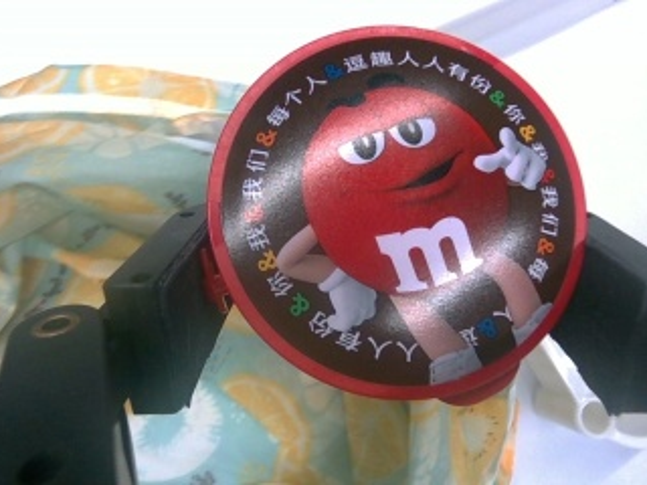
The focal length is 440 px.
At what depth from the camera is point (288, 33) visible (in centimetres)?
24.1

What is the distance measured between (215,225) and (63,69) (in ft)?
0.536

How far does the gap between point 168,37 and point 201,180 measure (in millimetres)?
118

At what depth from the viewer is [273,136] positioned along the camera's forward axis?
70 millimetres

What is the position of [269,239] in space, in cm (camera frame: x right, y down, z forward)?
(-0.8, 0.0, 6.7)

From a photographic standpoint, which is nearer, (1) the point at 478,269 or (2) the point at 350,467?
(1) the point at 478,269

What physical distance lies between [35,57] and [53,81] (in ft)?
0.216

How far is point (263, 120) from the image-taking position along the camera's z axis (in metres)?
0.071

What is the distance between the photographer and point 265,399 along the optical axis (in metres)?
0.191

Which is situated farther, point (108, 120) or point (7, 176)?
point (108, 120)

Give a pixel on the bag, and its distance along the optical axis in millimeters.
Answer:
(21, 203), 182 millimeters

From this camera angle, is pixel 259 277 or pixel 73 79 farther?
pixel 73 79

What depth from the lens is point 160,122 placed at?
193mm

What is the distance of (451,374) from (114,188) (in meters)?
0.141

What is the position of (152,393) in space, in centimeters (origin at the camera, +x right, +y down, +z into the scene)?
(-2.8, 2.5, 7.3)

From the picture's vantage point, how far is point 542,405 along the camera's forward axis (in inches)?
7.93

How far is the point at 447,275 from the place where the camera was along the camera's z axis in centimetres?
6.7

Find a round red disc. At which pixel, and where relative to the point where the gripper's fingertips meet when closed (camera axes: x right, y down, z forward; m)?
(397,203), offset (-0.005, -0.008, -0.042)

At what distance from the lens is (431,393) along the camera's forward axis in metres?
0.065
